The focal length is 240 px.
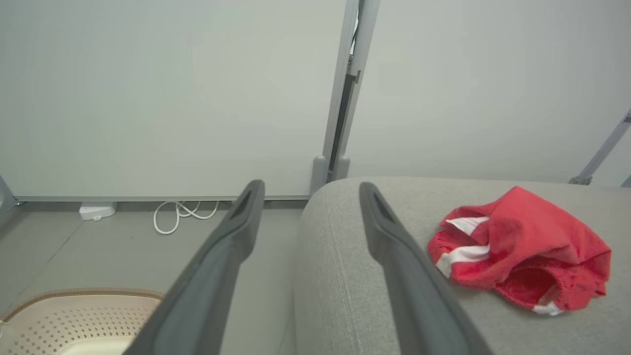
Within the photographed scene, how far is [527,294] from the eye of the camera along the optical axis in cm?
24.3

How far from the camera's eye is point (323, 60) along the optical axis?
1.970 feet

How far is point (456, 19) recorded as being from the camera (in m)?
0.577

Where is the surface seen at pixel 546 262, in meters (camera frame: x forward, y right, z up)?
(0.234, 0.239, -0.089)

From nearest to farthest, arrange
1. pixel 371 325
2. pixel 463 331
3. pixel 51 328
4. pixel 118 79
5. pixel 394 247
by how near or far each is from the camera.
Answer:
pixel 463 331
pixel 394 247
pixel 371 325
pixel 51 328
pixel 118 79

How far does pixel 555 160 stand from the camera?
909mm

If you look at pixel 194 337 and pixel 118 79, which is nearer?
pixel 194 337

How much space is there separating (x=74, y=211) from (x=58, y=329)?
0.478 metres

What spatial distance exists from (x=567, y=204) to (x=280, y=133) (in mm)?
664

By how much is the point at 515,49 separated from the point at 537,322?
71.8 centimetres

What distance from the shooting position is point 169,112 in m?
0.612

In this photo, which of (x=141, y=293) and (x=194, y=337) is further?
(x=141, y=293)

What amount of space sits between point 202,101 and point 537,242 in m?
0.677

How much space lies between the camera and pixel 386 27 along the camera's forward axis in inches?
22.56

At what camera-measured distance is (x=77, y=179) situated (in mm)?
674

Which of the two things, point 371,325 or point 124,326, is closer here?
point 371,325

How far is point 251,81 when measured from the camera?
0.601 metres

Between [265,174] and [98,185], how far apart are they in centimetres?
49.3

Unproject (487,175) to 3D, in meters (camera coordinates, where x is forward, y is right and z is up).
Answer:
(0.904, 0.667, 0.002)

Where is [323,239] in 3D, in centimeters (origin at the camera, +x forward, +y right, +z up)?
(36.9, 1.4, -9.8)

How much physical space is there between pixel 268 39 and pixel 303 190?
0.464 metres

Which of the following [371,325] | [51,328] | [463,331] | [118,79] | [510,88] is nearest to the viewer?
[463,331]

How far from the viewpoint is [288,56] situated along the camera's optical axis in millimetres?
583
